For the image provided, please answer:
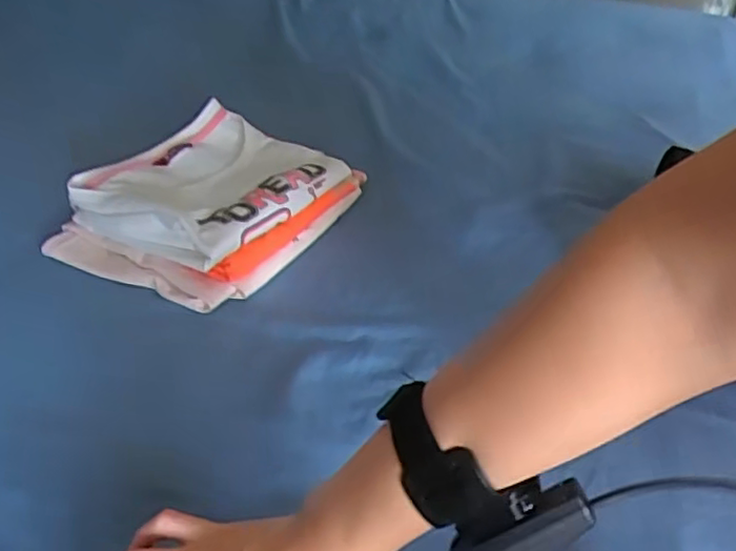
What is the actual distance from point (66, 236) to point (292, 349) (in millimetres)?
284

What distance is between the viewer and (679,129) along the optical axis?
117.2 cm

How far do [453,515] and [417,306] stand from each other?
1.086 ft

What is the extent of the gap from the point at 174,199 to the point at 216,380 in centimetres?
21.5

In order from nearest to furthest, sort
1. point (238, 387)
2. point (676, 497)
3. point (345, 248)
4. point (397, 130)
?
1. point (676, 497)
2. point (238, 387)
3. point (345, 248)
4. point (397, 130)

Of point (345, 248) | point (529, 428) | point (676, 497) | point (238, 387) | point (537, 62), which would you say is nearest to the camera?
point (529, 428)

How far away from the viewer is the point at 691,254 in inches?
8.49

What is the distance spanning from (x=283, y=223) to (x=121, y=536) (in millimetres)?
320

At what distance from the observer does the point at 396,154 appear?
844 mm

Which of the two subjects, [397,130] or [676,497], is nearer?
[676,497]

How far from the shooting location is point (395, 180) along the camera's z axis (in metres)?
0.804

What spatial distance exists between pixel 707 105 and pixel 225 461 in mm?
1095

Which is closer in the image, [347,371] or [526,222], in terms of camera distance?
[347,371]

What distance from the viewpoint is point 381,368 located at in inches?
21.79

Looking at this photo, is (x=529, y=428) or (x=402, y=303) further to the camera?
(x=402, y=303)

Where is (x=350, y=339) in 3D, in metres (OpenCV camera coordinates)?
(-0.015, 0.055, 0.580)

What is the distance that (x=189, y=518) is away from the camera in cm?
37.5

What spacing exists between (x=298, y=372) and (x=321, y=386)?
0.026 metres

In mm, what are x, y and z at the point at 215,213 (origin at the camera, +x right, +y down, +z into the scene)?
(-144, -58, 627)

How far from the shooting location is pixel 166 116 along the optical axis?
1.328 m

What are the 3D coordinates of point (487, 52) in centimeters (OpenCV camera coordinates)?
(21.5, -40.3, 120.1)

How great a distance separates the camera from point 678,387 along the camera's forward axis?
0.247 meters

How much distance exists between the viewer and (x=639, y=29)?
1.311 metres
